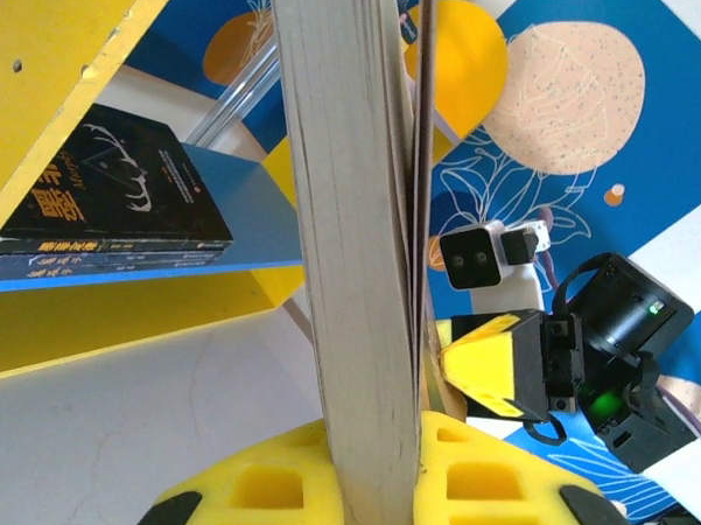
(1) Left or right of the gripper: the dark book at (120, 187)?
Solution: Left.
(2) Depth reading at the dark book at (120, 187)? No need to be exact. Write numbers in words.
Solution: Thirty-six centimetres.
